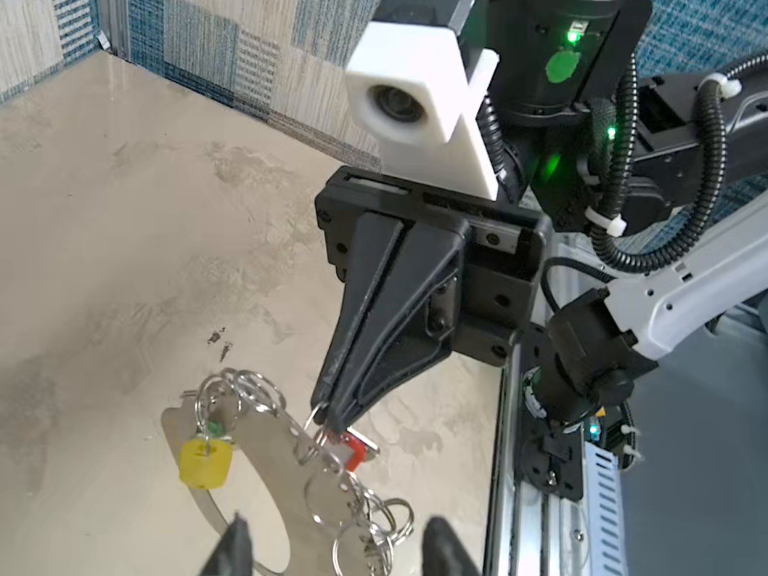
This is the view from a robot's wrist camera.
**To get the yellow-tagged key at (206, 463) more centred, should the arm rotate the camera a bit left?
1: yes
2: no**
1

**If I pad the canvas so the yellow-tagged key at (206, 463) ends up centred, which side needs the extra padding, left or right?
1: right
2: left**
2

